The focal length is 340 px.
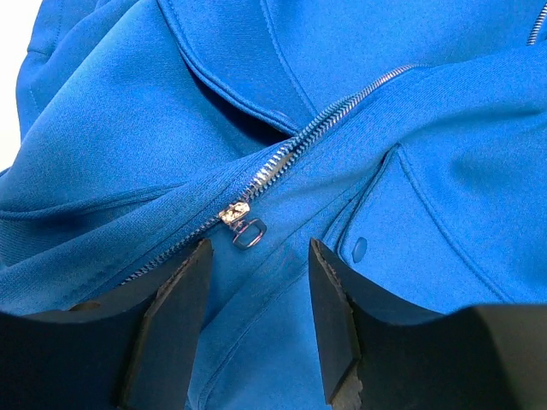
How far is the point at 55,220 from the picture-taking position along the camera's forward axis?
13.6 centimetres

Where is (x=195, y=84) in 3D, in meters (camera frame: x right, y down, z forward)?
(-0.040, -0.064, 0.170)

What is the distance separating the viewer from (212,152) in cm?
16.0

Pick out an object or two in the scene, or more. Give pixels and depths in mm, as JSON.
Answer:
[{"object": "small snap", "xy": [359, 249], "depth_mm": 176}]

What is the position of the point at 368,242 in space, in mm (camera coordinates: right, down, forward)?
(51, 17, 180)

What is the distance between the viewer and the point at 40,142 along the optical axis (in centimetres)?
14.2

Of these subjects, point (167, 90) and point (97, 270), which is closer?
point (97, 270)

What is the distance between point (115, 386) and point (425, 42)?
21.3 centimetres

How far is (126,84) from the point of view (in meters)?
0.158

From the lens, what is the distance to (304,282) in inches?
6.63

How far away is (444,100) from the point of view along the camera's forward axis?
16.8cm

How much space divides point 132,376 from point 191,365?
2.01 inches

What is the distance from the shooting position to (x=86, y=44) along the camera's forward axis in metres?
0.187

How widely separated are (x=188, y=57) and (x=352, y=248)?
0.125 meters

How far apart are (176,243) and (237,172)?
0.124ft

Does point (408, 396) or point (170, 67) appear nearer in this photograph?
point (408, 396)

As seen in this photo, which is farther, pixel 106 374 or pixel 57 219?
pixel 57 219

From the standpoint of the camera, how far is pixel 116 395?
68 millimetres
